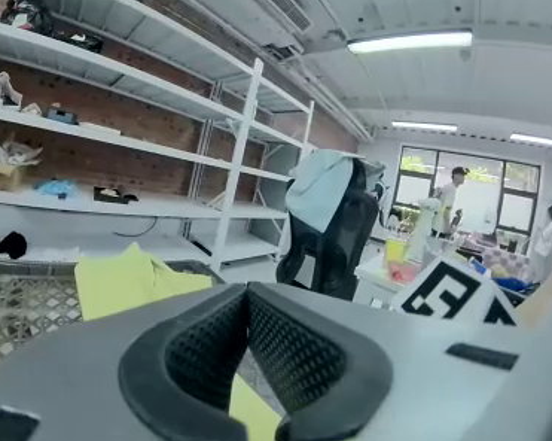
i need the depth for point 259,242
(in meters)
2.747

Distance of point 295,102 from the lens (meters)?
2.179

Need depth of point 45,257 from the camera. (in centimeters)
97.0

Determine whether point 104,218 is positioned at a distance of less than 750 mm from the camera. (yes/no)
no

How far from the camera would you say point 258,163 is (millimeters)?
2849

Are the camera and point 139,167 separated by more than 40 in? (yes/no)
yes

